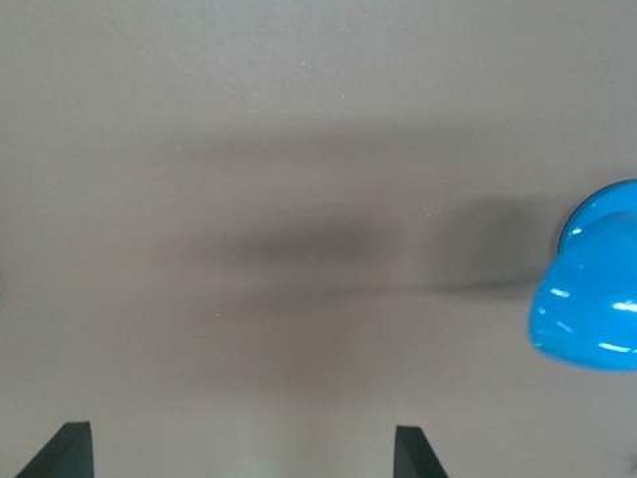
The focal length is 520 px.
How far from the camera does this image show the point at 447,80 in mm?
511

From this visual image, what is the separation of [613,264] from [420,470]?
275 mm

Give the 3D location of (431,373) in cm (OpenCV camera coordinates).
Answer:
(13.5, 16.2, 62.2)

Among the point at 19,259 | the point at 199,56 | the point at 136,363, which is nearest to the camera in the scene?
the point at 199,56

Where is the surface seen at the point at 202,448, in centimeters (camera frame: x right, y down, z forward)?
(-14.9, 26.9, 64.4)

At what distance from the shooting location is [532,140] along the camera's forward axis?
0.535 meters

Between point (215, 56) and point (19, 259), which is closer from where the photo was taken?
point (215, 56)

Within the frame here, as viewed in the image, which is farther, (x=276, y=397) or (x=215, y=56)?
(x=276, y=397)

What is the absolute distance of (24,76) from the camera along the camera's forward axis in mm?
487

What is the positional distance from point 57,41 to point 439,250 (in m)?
0.441

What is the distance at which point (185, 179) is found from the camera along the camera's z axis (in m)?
0.529

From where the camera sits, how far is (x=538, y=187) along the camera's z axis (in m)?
0.552

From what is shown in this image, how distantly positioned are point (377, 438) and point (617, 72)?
485 millimetres

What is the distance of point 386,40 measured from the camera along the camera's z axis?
496mm

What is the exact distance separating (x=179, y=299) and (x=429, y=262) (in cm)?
28.2

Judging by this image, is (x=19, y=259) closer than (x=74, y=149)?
No

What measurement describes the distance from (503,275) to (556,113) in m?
0.177

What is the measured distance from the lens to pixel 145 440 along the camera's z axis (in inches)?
25.04

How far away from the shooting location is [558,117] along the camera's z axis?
0.529 meters

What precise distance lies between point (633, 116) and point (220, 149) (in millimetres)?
414

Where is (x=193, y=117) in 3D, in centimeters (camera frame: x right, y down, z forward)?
(-12.6, -12.1, 50.8)

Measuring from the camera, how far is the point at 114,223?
54.0cm

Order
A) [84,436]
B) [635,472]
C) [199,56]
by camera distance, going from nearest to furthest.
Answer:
[84,436], [199,56], [635,472]
